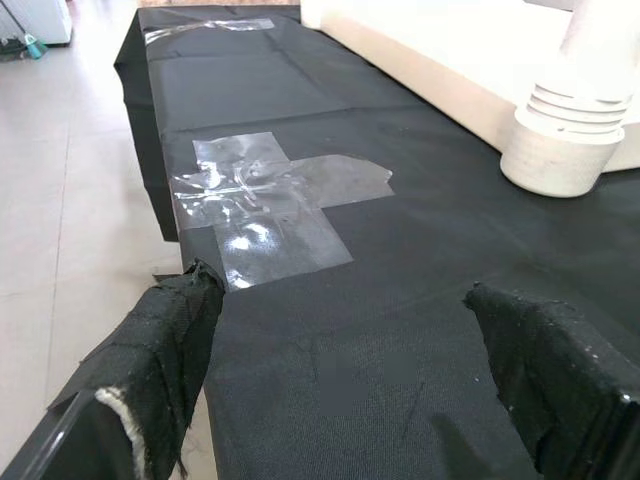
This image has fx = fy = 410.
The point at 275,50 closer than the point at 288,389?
no
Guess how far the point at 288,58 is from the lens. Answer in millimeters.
545 mm
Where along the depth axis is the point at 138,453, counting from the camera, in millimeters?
64 mm
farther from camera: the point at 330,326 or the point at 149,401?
the point at 330,326
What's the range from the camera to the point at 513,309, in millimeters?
86 mm
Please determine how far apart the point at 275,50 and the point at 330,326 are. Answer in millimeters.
490 mm
